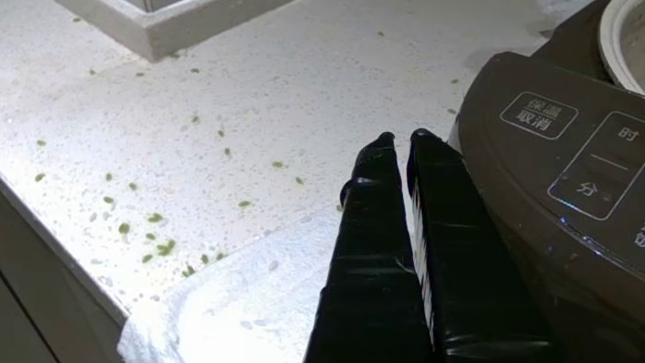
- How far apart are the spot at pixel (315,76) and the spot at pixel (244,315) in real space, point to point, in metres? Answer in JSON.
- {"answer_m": 0.274}
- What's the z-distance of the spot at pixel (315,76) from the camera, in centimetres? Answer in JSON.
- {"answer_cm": 56.5}
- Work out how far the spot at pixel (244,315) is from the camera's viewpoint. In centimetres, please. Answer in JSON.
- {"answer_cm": 36.3}
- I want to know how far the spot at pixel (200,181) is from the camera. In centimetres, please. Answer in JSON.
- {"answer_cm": 46.3}
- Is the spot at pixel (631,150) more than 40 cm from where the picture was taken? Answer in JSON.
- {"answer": false}
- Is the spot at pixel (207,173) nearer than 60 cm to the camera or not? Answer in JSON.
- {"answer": true}
